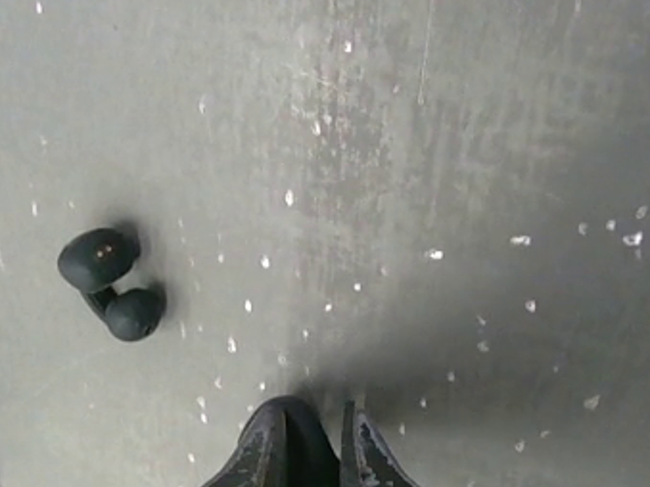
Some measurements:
Prompt: Camera distance of pixel column 231, row 344?
[A] 16.4 cm
[B] 7.6 cm
[C] 77.3 cm
[D] 35.6 cm
Response: A

Prompt: Camera distance of pixel column 614, row 447?
[A] 12.3 cm
[B] 6.0 cm
[C] 1.4 cm
[D] 2.9 cm
Response: A

Prompt: Camera distance of pixel column 273, row 162?
[A] 14.4 cm
[B] 44.9 cm
[C] 30.8 cm
[D] 21.1 cm
Response: A

Prompt: Camera distance of pixel column 418, row 60?
[A] 7.7 cm
[B] 12.4 cm
[C] 19.9 cm
[D] 32.0 cm
Response: B

